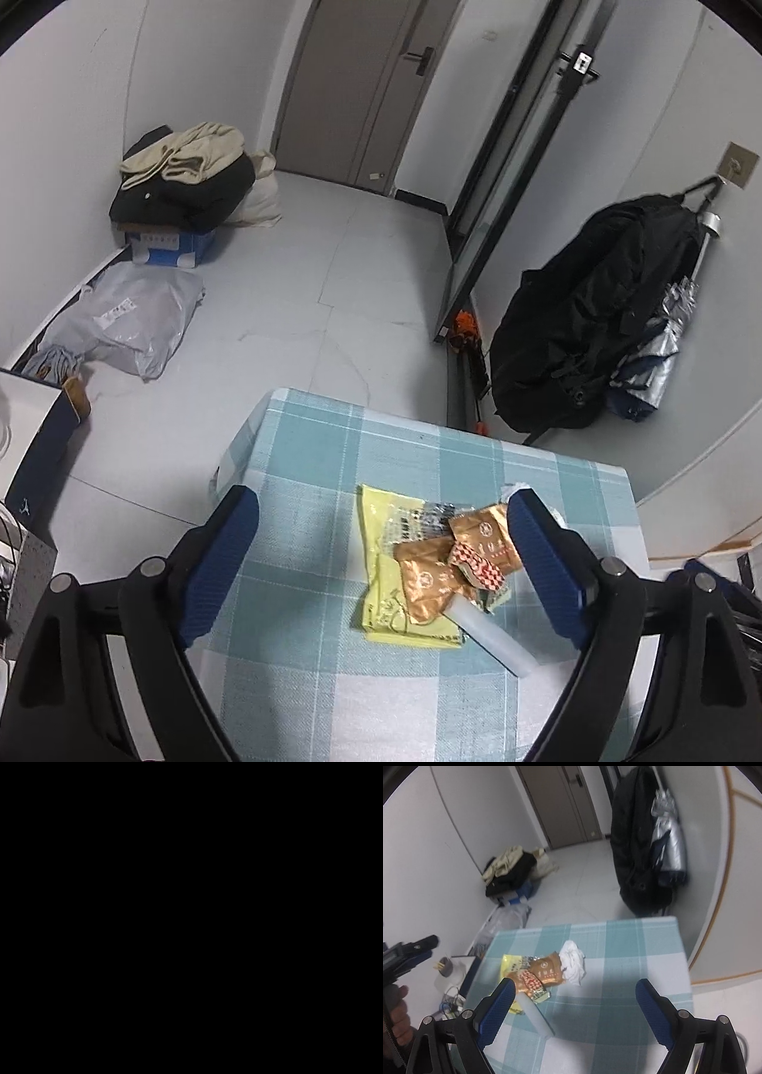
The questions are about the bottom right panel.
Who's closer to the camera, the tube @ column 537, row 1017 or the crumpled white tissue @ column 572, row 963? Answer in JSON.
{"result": "tube"}
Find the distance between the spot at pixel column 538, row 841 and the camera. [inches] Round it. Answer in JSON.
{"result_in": 87}
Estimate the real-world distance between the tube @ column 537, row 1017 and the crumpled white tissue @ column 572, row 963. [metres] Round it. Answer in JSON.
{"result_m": 0.11}
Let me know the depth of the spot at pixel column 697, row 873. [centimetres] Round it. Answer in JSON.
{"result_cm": 23}
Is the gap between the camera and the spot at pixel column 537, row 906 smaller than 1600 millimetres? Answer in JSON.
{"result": true}
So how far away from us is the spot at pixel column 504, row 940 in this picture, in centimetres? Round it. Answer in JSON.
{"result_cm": 38}
